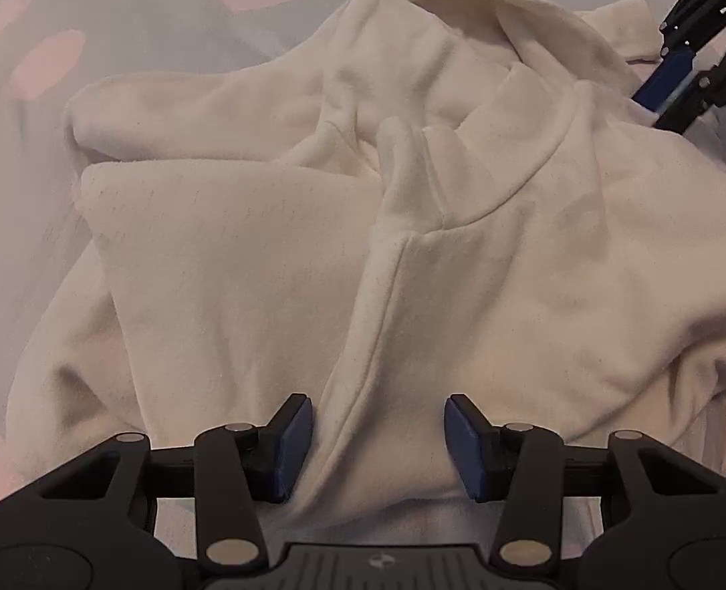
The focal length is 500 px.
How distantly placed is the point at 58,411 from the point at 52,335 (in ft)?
0.098

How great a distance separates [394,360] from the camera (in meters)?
0.146

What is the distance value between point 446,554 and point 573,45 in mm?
313

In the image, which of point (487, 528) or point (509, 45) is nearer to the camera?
point (487, 528)

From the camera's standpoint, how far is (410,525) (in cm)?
17.6

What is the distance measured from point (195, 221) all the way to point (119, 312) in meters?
0.042

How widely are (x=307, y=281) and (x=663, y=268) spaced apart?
0.465 feet

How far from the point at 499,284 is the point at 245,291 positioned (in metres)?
0.088

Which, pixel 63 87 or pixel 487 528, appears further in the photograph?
pixel 63 87

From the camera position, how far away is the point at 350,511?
0.464 feet

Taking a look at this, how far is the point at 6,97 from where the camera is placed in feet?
0.885

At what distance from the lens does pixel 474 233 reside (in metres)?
0.168

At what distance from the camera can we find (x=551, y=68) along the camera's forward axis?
276 mm

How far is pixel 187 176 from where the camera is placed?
16.5 cm

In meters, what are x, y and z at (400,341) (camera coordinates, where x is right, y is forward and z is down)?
(0.011, 0.148, 0.014)

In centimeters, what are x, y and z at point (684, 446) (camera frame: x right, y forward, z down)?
(14.7, 18.7, 7.0)

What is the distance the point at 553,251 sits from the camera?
17.9cm

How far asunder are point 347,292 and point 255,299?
1.21 inches

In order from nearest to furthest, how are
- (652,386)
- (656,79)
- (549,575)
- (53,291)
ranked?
(549,575) → (652,386) → (53,291) → (656,79)

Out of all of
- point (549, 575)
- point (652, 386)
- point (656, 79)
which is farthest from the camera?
point (656, 79)

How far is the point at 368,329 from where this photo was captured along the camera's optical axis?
0.471ft

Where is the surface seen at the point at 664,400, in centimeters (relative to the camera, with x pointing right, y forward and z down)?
(13.0, 18.5, 4.6)

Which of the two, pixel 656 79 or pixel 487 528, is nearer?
pixel 487 528
